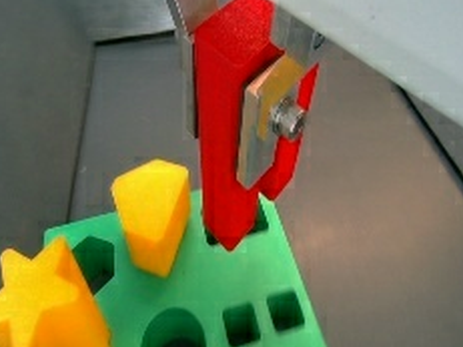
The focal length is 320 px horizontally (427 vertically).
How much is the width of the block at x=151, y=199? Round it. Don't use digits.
Six centimetres.

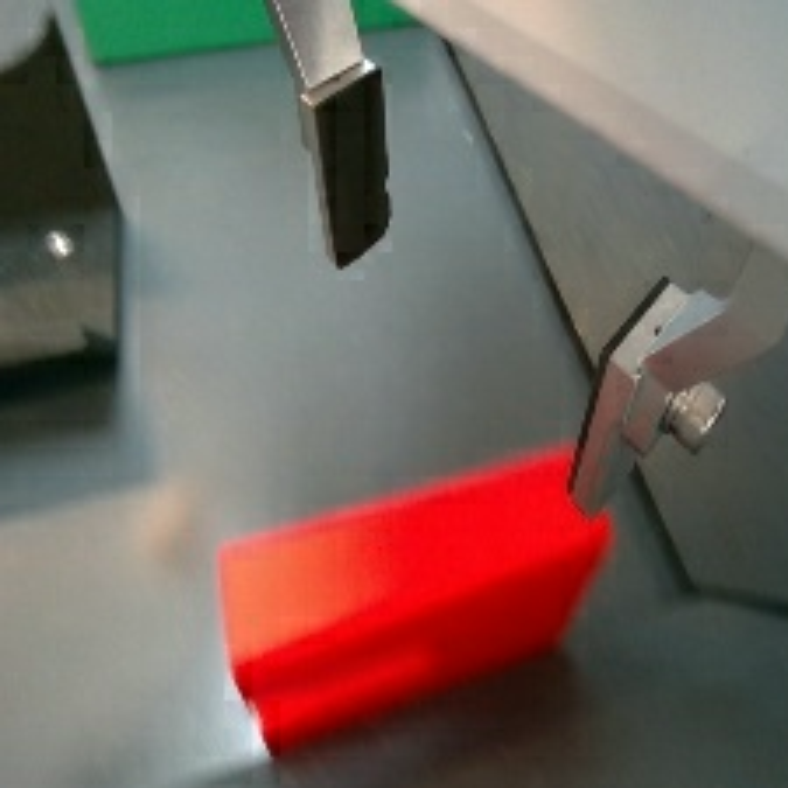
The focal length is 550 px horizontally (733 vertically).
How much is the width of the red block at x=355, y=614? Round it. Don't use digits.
Six centimetres.

